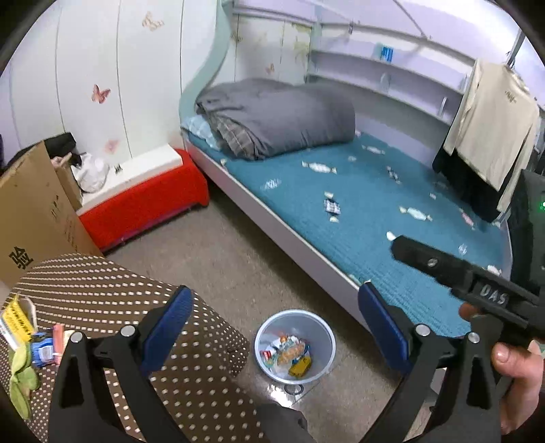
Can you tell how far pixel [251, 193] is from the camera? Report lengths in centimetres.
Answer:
82.2cm
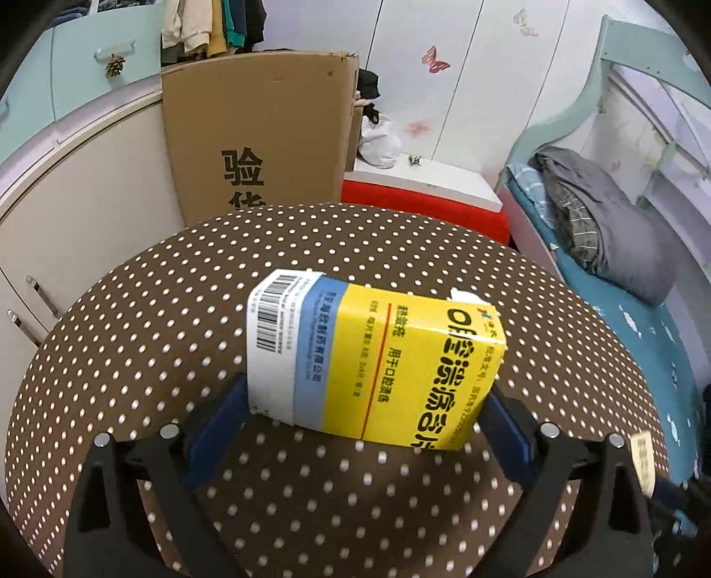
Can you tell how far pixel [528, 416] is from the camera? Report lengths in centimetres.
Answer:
7.5cm
